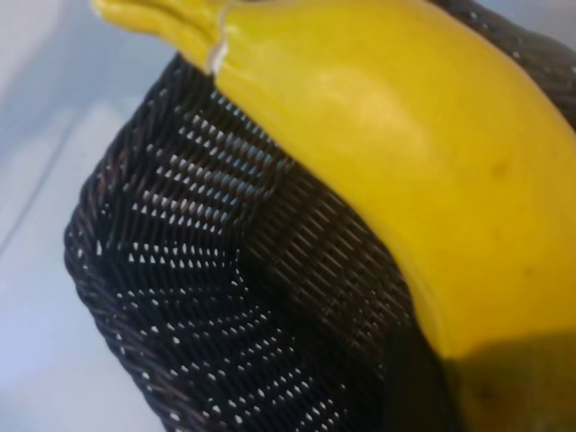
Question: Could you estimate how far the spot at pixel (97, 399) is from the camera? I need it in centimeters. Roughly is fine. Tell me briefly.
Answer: Relative to the camera, the spot at pixel (97, 399) sits at a depth of 28 centimeters.

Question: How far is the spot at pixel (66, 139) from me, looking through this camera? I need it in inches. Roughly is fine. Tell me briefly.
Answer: In camera coordinates, the spot at pixel (66, 139) has a depth of 15 inches.

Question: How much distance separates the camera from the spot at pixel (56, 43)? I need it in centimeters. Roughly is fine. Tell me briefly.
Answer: The spot at pixel (56, 43) lies at roughly 41 centimeters from the camera.

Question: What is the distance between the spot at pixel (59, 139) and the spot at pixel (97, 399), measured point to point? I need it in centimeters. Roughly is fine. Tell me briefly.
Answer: The distance from the spot at pixel (59, 139) to the spot at pixel (97, 399) is 21 centimeters.

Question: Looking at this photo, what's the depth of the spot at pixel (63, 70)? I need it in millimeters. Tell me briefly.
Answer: Along the camera's viewing axis, the spot at pixel (63, 70) is 402 millimeters out.

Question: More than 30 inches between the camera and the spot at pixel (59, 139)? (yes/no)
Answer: No

